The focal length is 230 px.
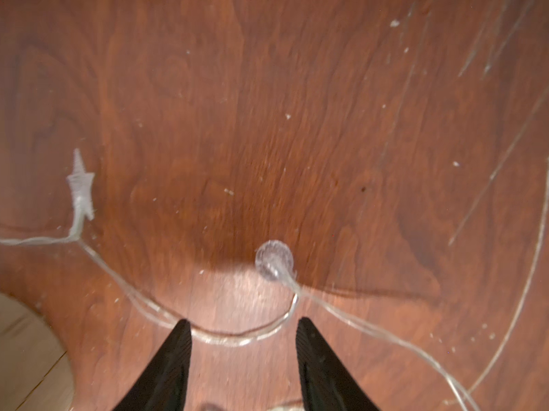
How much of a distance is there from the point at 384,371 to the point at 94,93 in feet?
0.597

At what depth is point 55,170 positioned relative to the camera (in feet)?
0.326

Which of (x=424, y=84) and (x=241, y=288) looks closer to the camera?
(x=424, y=84)

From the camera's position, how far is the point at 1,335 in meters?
0.111

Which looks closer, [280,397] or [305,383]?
[305,383]

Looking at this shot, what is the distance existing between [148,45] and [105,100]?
0.029 m

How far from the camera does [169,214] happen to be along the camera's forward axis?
4.11 inches

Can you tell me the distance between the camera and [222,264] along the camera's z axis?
4.35 inches

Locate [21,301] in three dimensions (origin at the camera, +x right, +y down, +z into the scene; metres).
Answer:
(-0.152, 0.054, 0.121)

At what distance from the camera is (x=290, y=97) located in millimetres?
91

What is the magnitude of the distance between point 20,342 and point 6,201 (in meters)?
0.076

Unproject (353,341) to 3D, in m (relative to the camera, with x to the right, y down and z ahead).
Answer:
(0.038, 0.062, 0.119)

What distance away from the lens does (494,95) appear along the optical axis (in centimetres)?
9.1

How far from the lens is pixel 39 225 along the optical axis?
4.21 inches

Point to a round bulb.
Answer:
[275, 259]

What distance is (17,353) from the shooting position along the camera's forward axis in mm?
113

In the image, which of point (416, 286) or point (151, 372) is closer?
point (151, 372)

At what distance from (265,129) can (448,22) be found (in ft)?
0.227
